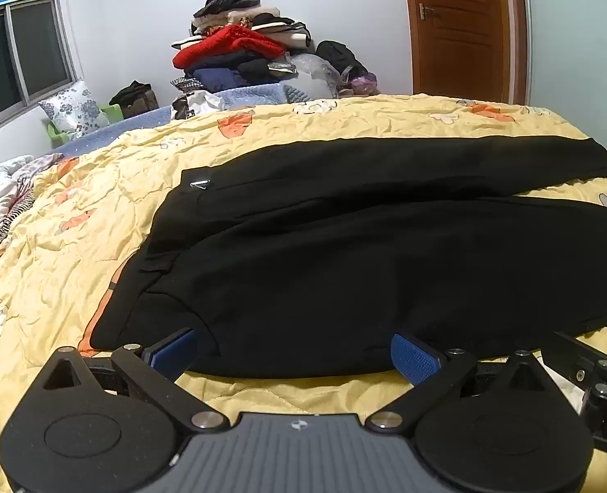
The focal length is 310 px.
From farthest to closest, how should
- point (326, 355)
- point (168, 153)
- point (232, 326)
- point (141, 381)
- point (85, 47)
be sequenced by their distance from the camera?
1. point (85, 47)
2. point (168, 153)
3. point (232, 326)
4. point (326, 355)
5. point (141, 381)

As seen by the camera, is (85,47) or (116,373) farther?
(85,47)

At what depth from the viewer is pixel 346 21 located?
1951mm

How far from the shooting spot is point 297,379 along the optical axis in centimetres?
18.0

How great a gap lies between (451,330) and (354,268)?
9.2 cm

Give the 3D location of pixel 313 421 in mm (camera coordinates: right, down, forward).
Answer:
(2, 39, 59)

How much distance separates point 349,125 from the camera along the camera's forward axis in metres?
0.540

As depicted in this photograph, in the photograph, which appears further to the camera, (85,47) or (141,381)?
(85,47)

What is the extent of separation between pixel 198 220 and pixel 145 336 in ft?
0.457

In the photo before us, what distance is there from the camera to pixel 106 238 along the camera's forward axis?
35.0 cm

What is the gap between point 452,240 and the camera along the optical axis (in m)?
0.262

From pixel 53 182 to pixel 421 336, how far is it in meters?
0.962

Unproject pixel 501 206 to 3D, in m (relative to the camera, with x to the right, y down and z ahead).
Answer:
(0.230, -0.048, 0.298)

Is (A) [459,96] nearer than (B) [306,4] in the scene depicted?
No

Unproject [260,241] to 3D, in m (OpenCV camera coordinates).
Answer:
(-0.040, -0.005, 0.284)

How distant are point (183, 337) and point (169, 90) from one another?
307.1cm

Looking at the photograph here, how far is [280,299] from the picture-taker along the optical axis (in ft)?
0.756

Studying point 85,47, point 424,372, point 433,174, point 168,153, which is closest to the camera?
point 424,372

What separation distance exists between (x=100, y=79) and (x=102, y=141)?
196.4cm

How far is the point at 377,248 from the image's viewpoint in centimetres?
26.1

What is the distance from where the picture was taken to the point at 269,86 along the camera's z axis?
100.8 cm

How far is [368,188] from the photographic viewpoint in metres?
0.325

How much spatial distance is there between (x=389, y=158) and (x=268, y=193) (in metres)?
0.177
